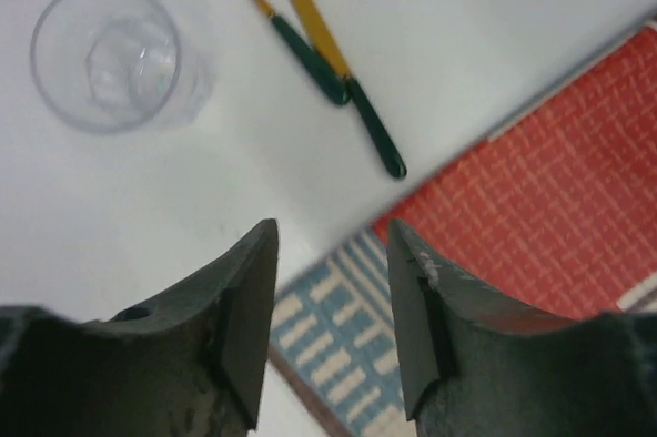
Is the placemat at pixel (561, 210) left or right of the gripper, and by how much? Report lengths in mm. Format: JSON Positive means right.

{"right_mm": 173}

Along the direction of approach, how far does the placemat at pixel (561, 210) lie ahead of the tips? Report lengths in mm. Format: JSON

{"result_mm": 99}

